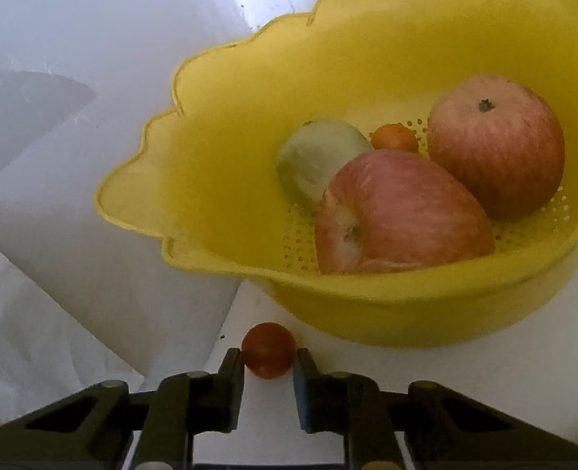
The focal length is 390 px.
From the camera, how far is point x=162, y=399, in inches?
3.1 in

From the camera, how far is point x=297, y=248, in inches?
7.6 in

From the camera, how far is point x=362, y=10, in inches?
7.4 in

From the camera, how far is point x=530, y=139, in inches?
5.0 in

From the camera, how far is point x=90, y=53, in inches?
5.5 in

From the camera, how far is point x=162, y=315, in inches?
6.6 in

